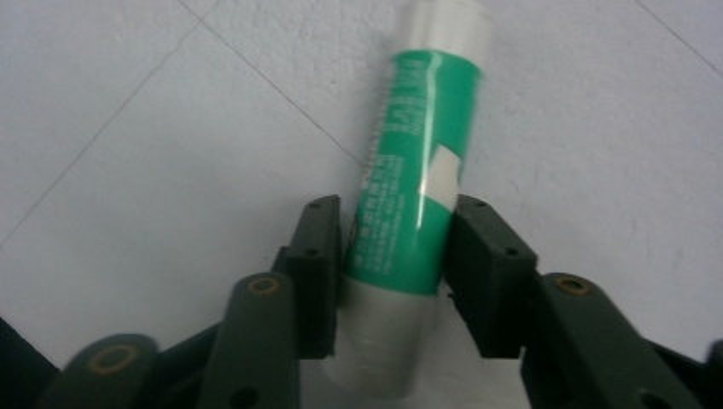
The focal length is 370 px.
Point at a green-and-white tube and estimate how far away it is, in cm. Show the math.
Pixel: (410, 183)
Opposite edges: (362, 185), (453, 204)
Size in the image = sqrt((453 - 362)^2 + (204 - 185)^2) = 93 px
True size: about 2.1 cm
Depth = focal length * true size / size in the image = 370 * 2.1 / 93 = 8.4 cm
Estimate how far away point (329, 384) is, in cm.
9.9
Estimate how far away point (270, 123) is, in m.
0.116
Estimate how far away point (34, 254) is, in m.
0.117
